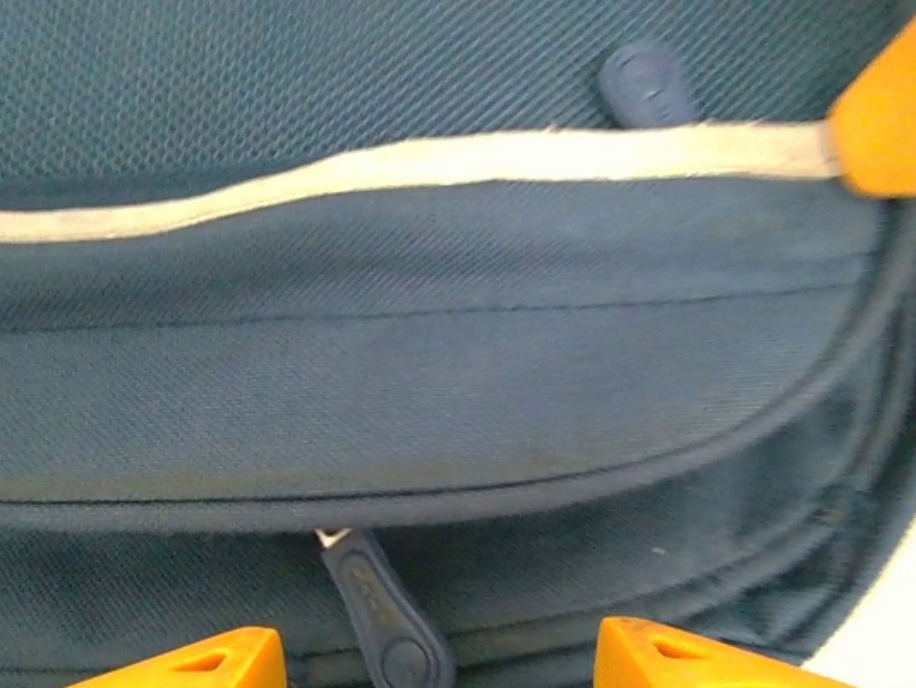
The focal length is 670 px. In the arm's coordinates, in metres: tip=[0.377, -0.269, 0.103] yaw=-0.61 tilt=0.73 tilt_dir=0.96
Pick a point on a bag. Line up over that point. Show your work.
Bag: at (678, 386)
Going straight down, the gripper lands at: (434, 646)
Offset right in the image ≈ 0.036 m
Offset up in the image ≈ 0.037 m
Image right, in the arm's axes = (cos(yaw), sin(yaw)) = (cos(-0.61), sin(-0.61)) = (0.820, -0.573)
Image up, in the arm's axes = (-sin(yaw), cos(yaw)) = (0.573, 0.820)
Move = offset right * image right + offset up * image up = 0.036 * (0.820, -0.573) + 0.037 * (0.573, 0.820) = (0.051, 0.010) m
Goal = tip + move = (0.377, -0.269) + (0.051, 0.010) = (0.428, -0.259) m
Distance to move = sqrt(0.051^2 + 0.010^2) = 0.052 m
Lined up before the move (within 0.02 m)? 0.052 >= 0.02, so no
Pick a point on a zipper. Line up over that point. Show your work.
Zipper: at (369, 584)
Going straight down, the gripper lands at: (434, 646)
Offset right in the image ≈ -0.010 m
Offset up in the image ≈ 0.010 m
Image right, in the arm's axes = (cos(yaw), sin(yaw)) = (cos(-0.61), sin(-0.61)) = (0.820, -0.573)
Image up, in the arm's axes = (-sin(yaw), cos(yaw)) = (0.573, 0.820)
Move = offset right * image right + offset up * image up = -0.010 * (0.820, -0.573) + 0.010 * (0.573, 0.820) = (-0.002, 0.014) m
Goal = tip + move = (0.377, -0.269) + (-0.002, 0.014) = (0.375, -0.255) m
Distance to move = sqrt((-0.002)^2 + 0.014^2) = 0.014 m
Lined up before the move (within 0.02 m)? 0.014 < 0.02, so yes
